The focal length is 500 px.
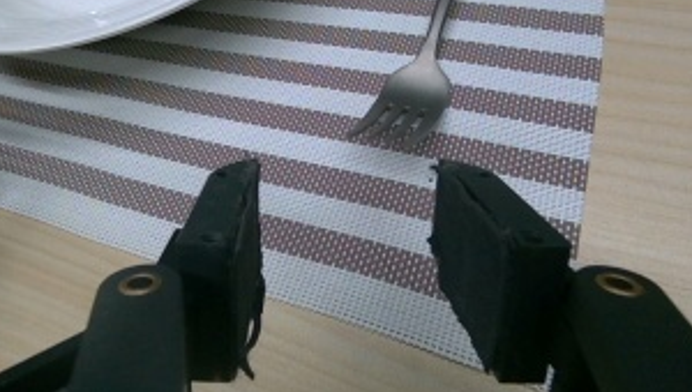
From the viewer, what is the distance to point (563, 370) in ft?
0.238

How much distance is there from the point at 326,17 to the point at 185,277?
0.166 meters

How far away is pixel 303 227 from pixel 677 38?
0.148 m

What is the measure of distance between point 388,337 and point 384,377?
10 mm

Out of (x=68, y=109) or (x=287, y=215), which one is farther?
(x=68, y=109)

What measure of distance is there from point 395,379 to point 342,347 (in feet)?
0.053

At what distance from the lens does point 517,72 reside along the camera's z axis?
0.601 ft

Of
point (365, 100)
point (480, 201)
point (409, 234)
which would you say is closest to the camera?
point (480, 201)

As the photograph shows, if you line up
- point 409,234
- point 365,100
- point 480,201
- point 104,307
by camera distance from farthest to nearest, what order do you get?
point 365,100, point 409,234, point 480,201, point 104,307

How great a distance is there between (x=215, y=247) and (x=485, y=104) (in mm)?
132

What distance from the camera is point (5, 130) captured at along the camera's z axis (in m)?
0.200

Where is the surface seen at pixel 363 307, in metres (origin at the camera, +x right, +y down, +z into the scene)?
(0.005, 0.032, 0.145)

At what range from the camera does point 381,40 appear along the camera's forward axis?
0.200 meters

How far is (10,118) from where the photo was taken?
203 mm

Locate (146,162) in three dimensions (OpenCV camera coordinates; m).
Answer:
(-0.075, -0.012, 0.182)

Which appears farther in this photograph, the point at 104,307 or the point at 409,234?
the point at 409,234

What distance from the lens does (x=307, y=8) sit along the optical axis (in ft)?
0.707

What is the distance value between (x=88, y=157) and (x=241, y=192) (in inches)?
5.13

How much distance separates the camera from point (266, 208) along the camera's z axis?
166mm

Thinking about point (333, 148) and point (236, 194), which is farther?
point (333, 148)

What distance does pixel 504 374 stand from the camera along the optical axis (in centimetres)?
8.0

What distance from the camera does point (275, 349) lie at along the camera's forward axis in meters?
0.142

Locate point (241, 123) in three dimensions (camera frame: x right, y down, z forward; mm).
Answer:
(-40, -27, 186)
